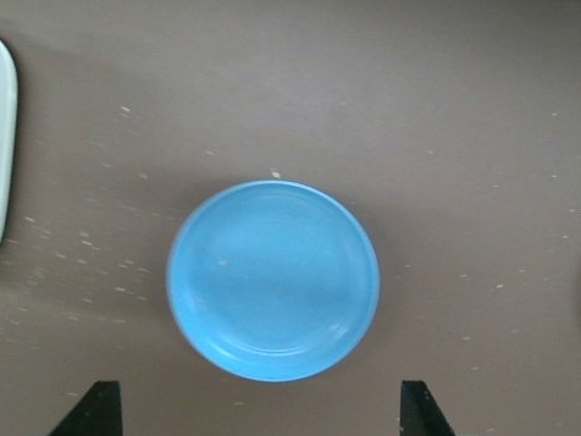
Distance of the blue plate from the lens? Measure in centimeters.
46.8
10 centimeters of clearance, enough for the blue plate?
nope
